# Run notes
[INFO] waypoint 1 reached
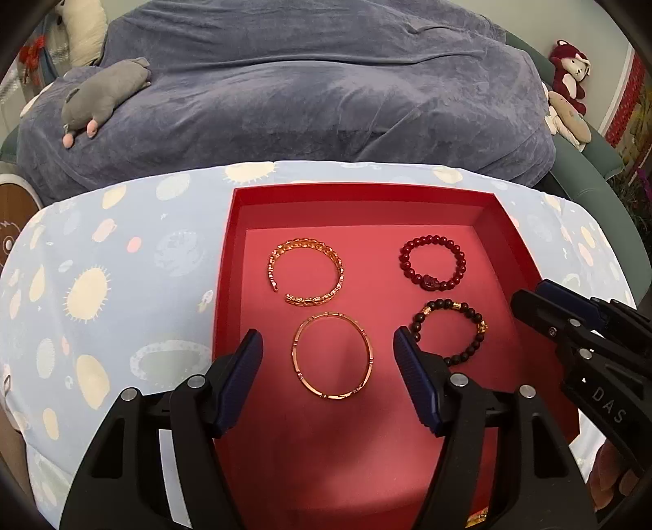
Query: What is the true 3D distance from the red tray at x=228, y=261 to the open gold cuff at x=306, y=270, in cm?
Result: 6.5
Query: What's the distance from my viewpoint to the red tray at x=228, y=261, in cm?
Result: 15.4
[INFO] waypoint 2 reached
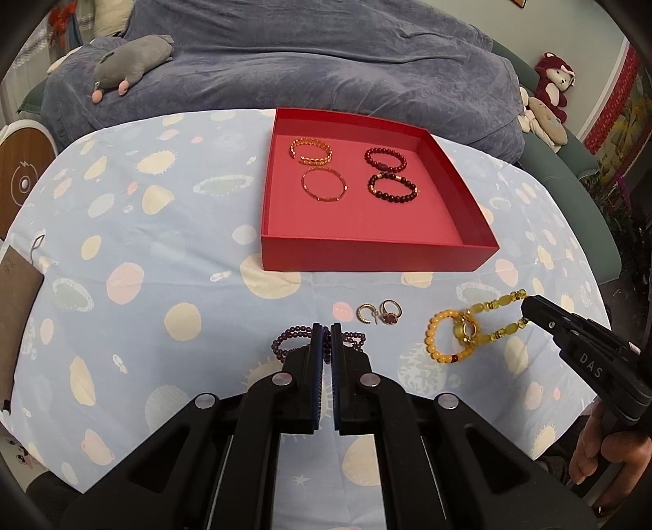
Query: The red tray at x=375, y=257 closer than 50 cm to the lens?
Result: Yes.
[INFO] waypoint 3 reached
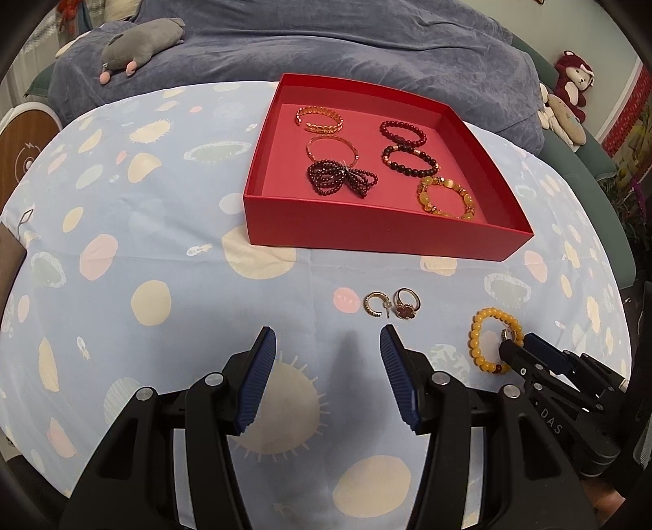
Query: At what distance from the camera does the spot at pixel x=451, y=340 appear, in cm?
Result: 16.5
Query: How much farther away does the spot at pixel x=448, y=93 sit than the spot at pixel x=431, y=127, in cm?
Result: 35.9
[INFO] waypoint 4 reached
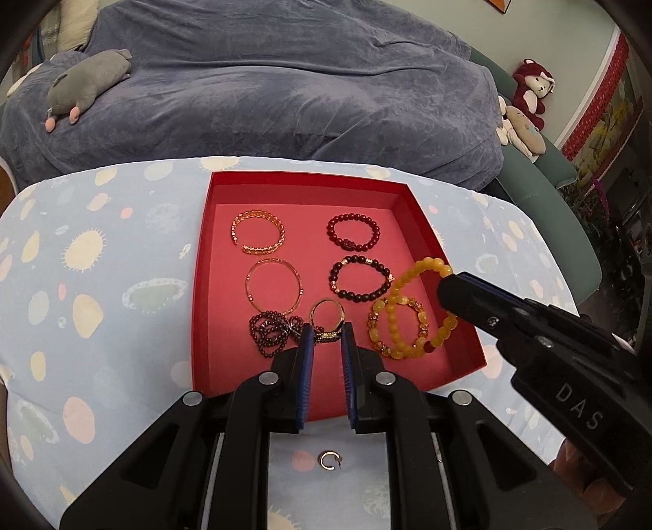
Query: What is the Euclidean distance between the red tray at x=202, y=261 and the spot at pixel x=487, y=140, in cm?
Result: 126.4
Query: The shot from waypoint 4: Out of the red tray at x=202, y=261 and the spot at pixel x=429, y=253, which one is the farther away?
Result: spot at pixel x=429, y=253
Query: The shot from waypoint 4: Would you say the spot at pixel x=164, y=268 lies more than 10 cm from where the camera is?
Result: Yes.
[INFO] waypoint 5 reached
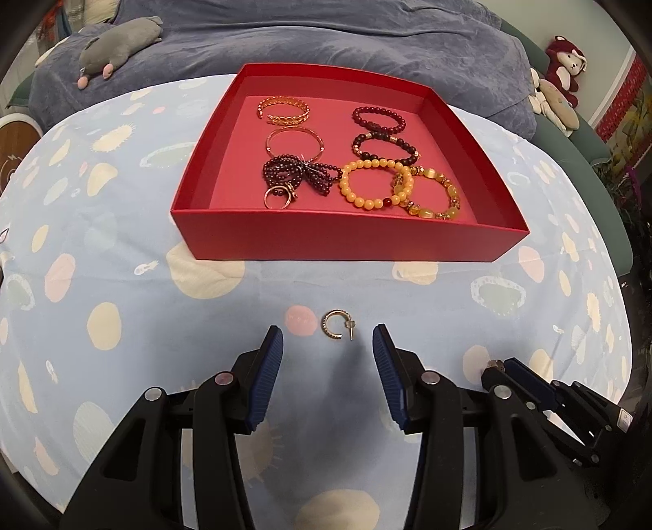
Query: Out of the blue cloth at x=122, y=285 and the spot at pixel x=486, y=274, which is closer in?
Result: blue cloth at x=122, y=285
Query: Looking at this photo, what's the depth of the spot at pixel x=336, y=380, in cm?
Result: 13.1
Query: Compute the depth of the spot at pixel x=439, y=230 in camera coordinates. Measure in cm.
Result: 13.9
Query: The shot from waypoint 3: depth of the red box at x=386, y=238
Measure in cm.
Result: 17.4
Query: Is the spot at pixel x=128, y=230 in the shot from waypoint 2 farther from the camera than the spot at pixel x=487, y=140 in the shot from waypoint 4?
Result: No.
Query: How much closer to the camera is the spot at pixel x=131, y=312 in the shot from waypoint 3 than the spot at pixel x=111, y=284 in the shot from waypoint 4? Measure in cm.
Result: 5.1
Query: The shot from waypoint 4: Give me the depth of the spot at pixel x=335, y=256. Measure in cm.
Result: 27.6
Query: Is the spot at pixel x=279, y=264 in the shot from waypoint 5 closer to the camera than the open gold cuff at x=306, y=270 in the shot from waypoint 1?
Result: Yes.
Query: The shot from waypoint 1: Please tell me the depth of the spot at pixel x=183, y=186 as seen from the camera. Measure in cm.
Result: 24.6
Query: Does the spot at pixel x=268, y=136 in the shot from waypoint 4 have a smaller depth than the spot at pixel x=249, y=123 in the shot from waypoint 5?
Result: No.
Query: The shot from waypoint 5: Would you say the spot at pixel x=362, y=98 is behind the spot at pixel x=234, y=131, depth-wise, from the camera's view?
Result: Yes.
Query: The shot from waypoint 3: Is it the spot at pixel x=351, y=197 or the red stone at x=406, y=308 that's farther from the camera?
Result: spot at pixel x=351, y=197
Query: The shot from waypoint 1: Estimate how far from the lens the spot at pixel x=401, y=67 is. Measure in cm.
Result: 74.8
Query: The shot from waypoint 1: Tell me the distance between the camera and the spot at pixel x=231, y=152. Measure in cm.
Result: 60.7
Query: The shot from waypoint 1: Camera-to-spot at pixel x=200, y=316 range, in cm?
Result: 17.0
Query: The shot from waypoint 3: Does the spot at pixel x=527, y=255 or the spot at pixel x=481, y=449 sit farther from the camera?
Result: spot at pixel x=527, y=255
